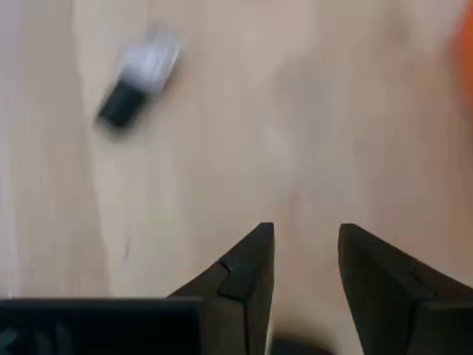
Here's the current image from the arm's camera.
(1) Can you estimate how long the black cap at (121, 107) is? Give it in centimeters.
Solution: 2.5 cm
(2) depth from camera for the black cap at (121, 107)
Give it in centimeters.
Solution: 16.3 cm
